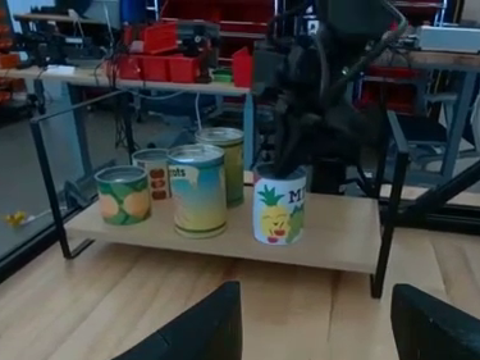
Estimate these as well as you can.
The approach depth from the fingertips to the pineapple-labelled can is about 0.36 metres.
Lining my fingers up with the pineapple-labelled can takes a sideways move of 0.02 metres to the left.
